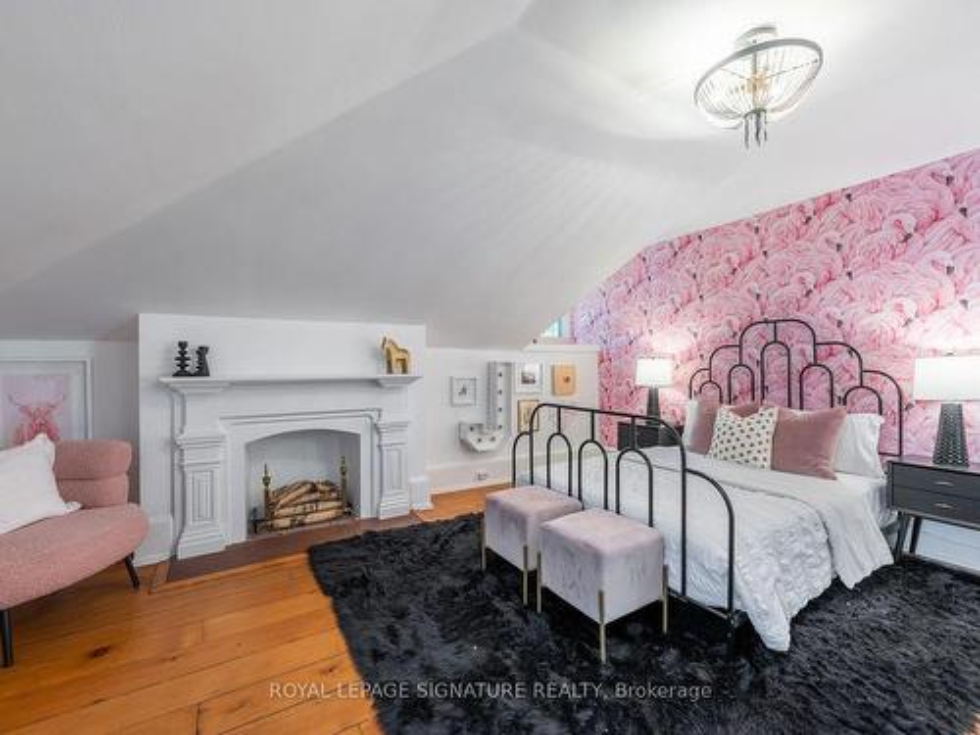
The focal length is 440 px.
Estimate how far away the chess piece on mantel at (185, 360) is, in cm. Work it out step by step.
Edge pixels: (183, 340), (183, 377)
True span: about 23.0 cm
Span in the image = 377 - 340 = 37 px
Distance from the camera = focal length * true span / span in the image = 440 * 23.0 / 37 = 273.5 cm
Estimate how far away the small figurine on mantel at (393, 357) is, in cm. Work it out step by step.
Edge pixels: (388, 336), (388, 374)
True span: about 30.5 cm
Span in the image = 374 - 336 = 38 px
Distance from the camera = focal length * true span / span in the image = 440 * 30.5 / 38 = 353.2 cm
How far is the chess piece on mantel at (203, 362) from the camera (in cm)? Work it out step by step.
Edge pixels: (202, 345), (202, 376)
True span: about 20.1 cm
Span in the image = 376 - 345 = 31 px
Distance from the camera = focal length * true span / span in the image = 440 * 20.1 / 31 = 285.3 cm
